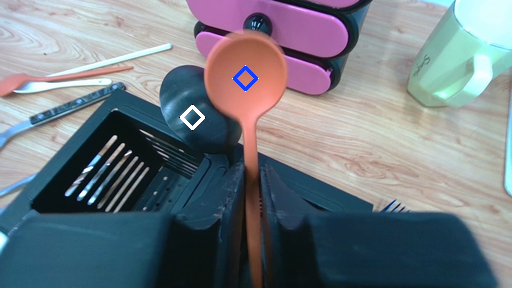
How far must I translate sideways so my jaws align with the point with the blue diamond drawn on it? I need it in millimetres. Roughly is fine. left by 3
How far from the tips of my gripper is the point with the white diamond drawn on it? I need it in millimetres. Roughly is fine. 46
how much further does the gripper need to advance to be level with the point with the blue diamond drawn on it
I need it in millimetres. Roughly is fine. 18
